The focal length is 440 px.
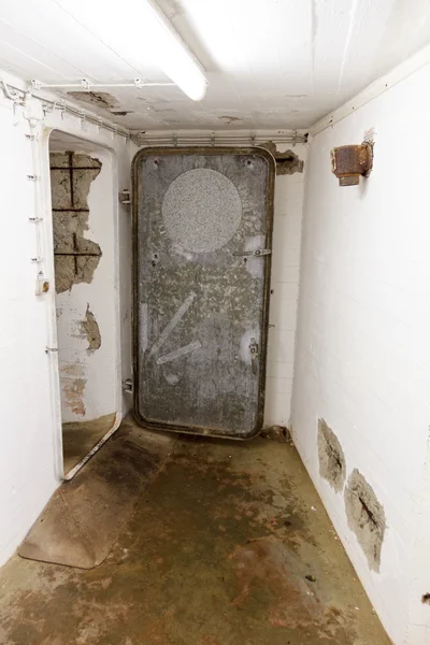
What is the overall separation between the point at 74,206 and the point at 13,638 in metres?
2.59

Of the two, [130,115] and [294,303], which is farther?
[294,303]

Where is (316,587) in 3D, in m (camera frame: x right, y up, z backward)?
(0.50, -1.31, -2.17)

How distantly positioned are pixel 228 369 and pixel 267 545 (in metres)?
1.33

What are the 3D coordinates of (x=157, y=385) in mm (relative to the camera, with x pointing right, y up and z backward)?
(-465, -509, -3555)

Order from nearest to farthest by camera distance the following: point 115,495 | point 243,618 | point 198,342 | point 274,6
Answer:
point 274,6
point 243,618
point 115,495
point 198,342

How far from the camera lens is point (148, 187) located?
3.28 metres

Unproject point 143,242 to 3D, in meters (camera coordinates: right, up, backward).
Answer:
(-0.55, 0.61, -3.36)

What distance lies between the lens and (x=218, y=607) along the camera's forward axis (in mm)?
2051

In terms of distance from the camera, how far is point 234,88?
2127 millimetres

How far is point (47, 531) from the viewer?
243cm

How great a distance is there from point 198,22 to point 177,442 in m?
2.93

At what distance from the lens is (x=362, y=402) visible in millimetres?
2125

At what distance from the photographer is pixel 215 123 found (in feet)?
9.96

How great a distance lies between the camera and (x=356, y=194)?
2.23m

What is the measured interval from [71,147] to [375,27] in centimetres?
225

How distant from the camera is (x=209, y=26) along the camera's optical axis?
1.39 m

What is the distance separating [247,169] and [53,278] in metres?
1.56

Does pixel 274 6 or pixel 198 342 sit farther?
pixel 198 342

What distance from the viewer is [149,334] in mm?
3500

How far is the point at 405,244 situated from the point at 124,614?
6.62 ft

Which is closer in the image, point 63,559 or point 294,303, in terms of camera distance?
point 63,559

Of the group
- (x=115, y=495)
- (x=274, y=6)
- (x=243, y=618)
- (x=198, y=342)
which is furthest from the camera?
(x=198, y=342)
